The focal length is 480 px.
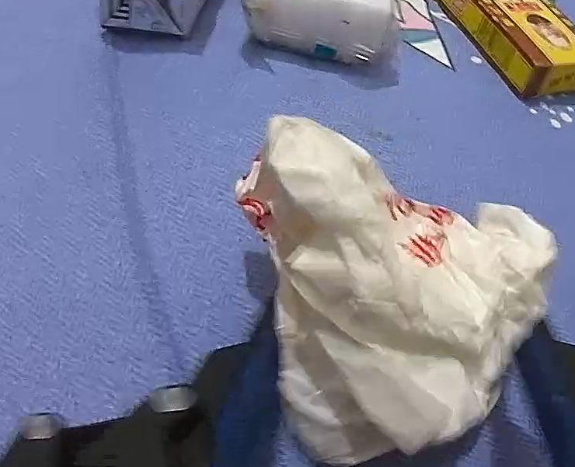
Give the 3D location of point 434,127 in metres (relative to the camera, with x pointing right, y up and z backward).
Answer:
(0.060, 0.044, -0.186)

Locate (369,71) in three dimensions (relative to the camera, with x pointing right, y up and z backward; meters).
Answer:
(0.035, 0.072, -0.202)

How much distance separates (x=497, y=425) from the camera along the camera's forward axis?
120 millimetres

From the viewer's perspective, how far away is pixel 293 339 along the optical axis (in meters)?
0.101

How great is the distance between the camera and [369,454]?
10.1cm

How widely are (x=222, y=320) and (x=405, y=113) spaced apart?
115 mm

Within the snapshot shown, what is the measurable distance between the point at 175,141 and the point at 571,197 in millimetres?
160

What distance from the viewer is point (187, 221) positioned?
148 mm

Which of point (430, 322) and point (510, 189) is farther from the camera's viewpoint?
point (510, 189)

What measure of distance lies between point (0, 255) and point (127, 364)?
5.7 centimetres

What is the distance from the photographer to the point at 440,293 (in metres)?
0.089

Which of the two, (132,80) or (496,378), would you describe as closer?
(496,378)

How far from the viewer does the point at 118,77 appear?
18.2 cm

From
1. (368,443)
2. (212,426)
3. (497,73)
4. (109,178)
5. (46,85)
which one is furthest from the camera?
(497,73)

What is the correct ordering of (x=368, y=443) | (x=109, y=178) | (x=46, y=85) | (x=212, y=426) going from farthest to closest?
(x=46, y=85) → (x=109, y=178) → (x=368, y=443) → (x=212, y=426)

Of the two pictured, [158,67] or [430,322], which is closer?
[430,322]

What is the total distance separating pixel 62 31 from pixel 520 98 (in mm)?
228

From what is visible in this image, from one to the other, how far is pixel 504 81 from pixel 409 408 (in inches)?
7.43

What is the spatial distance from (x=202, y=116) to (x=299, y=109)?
38 millimetres

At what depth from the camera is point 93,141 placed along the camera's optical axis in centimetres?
16.2

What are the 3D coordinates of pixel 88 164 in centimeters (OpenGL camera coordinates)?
(-7.1, 2.2, -15.6)

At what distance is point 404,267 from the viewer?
90 millimetres

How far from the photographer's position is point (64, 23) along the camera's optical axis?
0.202m
